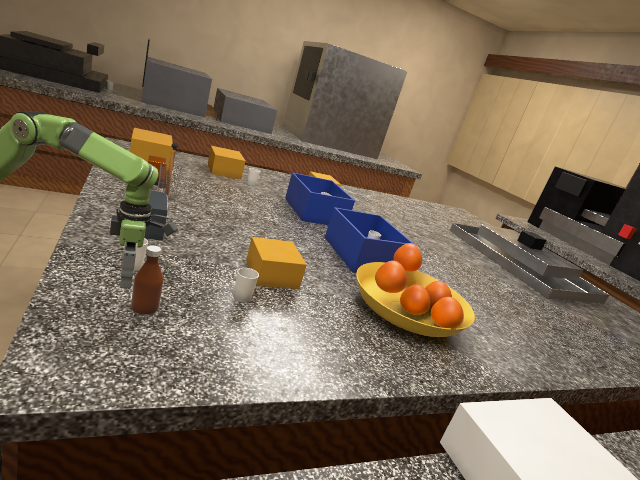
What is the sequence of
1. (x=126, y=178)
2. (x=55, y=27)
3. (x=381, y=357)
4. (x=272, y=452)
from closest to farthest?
(x=126, y=178), (x=272, y=452), (x=381, y=357), (x=55, y=27)

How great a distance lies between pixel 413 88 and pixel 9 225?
5.100 meters

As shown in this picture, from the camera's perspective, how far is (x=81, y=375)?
0.851 m

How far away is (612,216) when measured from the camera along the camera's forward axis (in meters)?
2.922

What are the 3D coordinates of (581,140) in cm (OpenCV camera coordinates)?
(295.7, -112.5, 469.3)

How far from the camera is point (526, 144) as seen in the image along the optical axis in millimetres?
5356

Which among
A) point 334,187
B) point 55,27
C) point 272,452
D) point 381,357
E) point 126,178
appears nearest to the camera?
point 126,178

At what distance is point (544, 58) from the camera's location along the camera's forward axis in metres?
5.221

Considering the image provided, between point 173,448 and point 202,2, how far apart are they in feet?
16.304

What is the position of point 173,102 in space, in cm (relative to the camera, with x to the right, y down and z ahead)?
(-143.3, -134.5, 405.9)

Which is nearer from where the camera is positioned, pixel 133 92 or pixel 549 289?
pixel 549 289

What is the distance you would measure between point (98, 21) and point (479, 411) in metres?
5.212

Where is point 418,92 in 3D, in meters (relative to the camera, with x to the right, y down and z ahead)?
(1.430, -2.142, 6.026)

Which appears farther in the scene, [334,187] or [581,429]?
[334,187]

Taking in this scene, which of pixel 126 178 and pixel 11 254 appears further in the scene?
pixel 11 254

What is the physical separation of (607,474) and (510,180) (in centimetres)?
522.5

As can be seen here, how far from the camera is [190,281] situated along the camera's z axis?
4.262ft

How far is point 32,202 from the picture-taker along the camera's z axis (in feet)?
11.388

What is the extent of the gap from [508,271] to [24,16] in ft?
16.748

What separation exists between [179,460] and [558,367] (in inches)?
50.50

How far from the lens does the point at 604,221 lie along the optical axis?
3.015 m

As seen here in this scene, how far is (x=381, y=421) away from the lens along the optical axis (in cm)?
118.1

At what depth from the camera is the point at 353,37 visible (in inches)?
212.02
